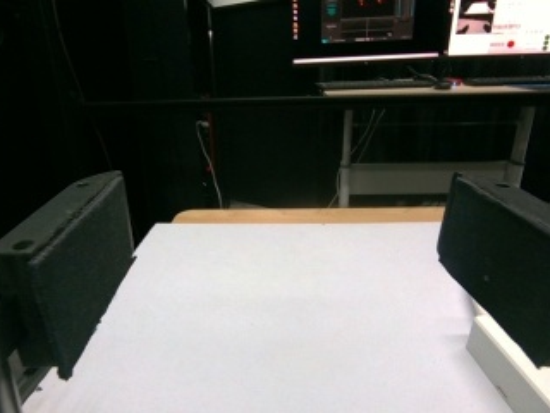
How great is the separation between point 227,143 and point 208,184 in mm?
274

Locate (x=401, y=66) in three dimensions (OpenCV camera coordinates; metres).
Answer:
(0.574, -0.640, 1.721)

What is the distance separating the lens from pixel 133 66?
153.7 centimetres

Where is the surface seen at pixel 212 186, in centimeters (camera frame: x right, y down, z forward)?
(-34.6, -10.9, 203.0)

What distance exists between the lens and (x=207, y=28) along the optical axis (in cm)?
194.2

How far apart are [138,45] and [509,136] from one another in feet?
6.329

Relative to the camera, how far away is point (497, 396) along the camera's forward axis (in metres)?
0.215

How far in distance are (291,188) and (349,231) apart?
1748mm

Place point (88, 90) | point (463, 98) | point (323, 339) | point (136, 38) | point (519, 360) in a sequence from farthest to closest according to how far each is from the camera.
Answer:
1. point (136, 38)
2. point (88, 90)
3. point (463, 98)
4. point (323, 339)
5. point (519, 360)

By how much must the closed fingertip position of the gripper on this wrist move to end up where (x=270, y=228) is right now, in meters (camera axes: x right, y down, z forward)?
(-0.010, 0.019, 0.324)

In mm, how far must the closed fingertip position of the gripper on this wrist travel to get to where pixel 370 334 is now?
183

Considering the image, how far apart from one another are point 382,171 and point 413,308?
1.645 meters

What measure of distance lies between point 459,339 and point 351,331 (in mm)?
72

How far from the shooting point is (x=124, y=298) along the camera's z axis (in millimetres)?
305

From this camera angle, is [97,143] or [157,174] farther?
[157,174]

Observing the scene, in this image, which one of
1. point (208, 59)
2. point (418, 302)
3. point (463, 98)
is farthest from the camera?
point (208, 59)

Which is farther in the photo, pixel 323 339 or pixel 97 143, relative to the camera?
pixel 97 143

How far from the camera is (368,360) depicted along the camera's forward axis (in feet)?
0.789

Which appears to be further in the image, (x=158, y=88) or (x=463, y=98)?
(x=158, y=88)

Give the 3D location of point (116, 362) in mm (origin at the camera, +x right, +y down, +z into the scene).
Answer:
(-104, 102, 238)

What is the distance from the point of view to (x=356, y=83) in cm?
156.9

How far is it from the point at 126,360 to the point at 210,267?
4.92 inches

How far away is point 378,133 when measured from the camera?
6.887ft

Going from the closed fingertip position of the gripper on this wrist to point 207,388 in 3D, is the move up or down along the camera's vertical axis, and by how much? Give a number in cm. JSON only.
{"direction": "down", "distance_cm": 10.1}

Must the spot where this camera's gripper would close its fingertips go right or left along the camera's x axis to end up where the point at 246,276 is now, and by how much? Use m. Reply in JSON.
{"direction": "left", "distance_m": 0.031}

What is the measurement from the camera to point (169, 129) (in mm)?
1583

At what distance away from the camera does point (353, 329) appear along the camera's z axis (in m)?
0.269
